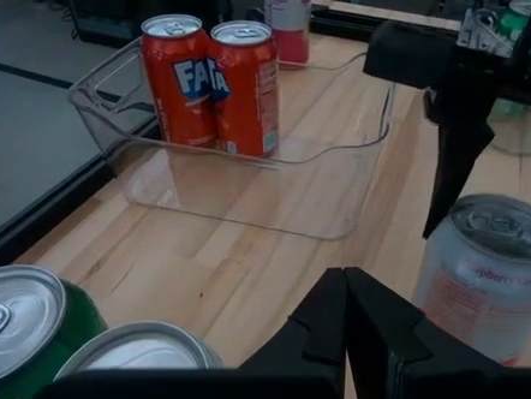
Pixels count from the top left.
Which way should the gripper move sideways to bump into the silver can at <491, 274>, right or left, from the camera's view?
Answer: Right.
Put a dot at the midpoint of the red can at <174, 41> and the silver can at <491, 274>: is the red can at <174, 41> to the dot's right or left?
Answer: Left.
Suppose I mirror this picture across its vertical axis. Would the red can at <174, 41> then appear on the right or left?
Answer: Right.
